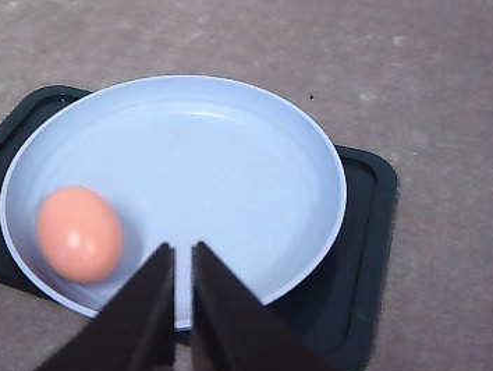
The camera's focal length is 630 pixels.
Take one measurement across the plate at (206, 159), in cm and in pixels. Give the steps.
Real span ≈ 19.4 cm
Edge pixels: (5, 176), (341, 222)
Span in pixels = √((341 - 5)² + (222 - 176)²) = 339 px
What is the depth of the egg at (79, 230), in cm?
33.5
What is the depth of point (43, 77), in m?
0.502
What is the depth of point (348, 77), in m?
0.489
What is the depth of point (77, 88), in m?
0.490
